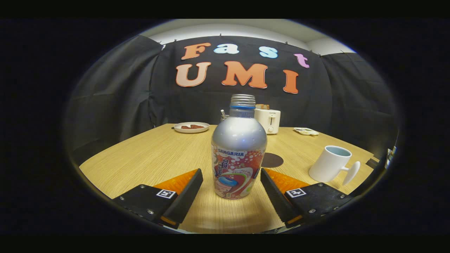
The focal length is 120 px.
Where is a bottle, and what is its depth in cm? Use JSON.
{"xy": [239, 137], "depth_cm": 10.9}
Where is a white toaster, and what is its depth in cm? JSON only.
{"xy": [266, 116], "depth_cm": 51.6}
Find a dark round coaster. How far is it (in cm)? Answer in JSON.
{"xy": [272, 161], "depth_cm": 25.7}
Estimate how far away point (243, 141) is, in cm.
10.8
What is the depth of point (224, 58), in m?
0.658
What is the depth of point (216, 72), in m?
0.694
